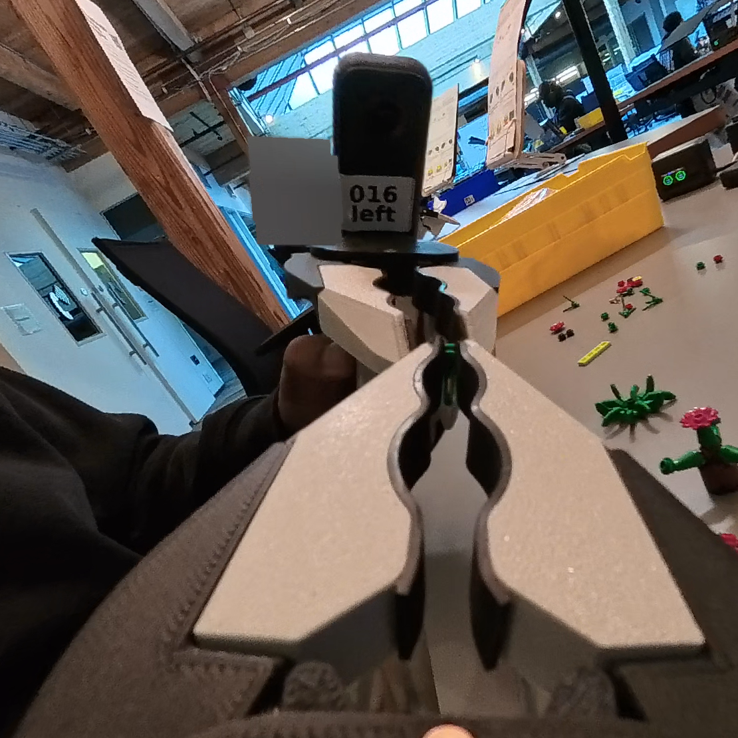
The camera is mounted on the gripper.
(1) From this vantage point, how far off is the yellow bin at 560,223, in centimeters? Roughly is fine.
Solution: Close to 62 centimeters.
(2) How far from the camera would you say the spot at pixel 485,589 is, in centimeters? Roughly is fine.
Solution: Close to 7 centimeters.
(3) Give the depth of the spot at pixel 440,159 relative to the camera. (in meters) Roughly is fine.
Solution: 2.61 meters from the camera.
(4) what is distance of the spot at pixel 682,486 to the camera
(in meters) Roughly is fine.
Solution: Its depth is about 0.23 meters.
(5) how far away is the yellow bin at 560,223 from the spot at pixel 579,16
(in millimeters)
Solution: I get 1386 millimeters.
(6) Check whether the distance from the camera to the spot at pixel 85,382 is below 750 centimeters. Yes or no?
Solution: Yes
